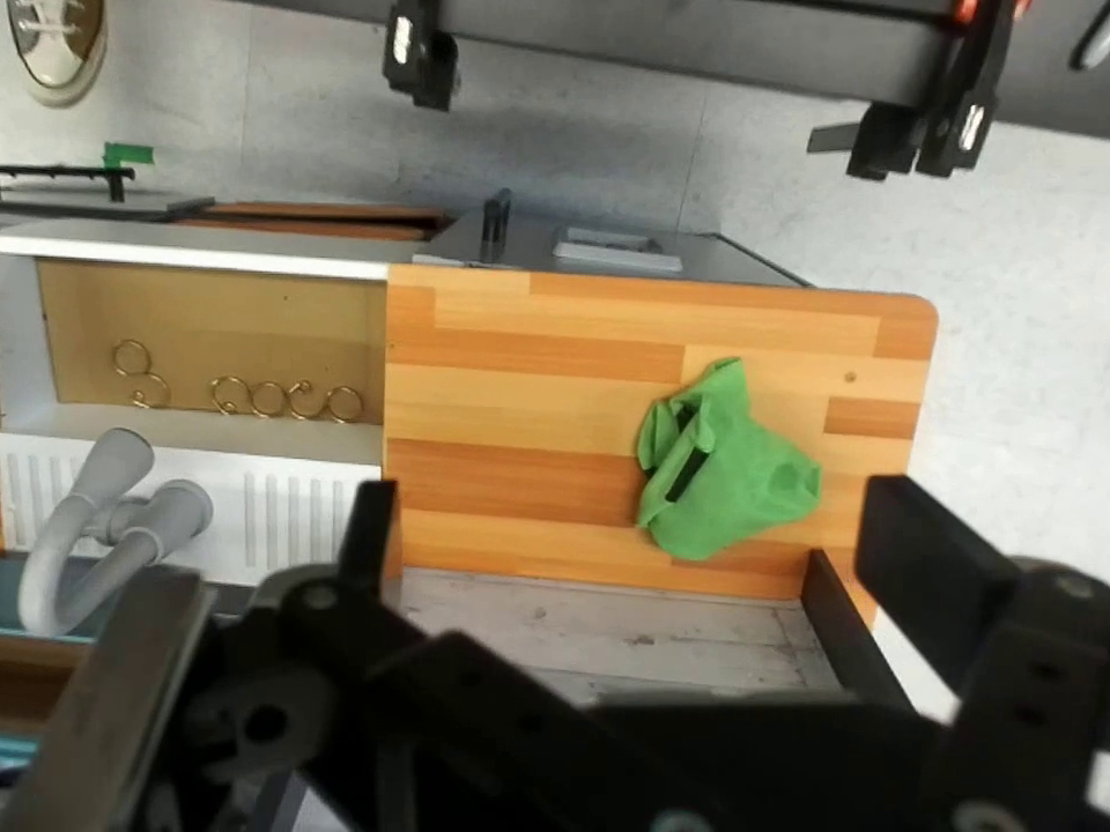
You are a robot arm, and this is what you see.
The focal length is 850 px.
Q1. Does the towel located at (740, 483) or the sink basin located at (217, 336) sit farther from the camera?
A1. sink basin

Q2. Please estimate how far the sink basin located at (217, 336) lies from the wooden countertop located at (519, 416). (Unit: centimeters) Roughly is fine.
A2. 29

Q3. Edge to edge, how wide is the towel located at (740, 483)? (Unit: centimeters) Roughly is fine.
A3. 12

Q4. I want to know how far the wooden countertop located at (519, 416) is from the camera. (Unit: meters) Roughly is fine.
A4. 0.66

